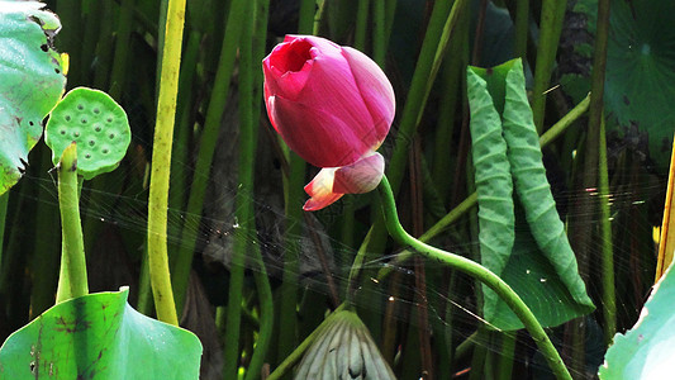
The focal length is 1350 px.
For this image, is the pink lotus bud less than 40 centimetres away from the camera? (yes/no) No
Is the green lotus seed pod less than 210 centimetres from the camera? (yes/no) Yes
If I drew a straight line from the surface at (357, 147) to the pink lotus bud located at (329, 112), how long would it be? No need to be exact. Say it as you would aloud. Four centimetres
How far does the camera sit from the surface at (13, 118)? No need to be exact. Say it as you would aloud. Ninety-one centimetres
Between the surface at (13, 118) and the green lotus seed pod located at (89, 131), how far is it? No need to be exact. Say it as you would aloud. Eight centimetres
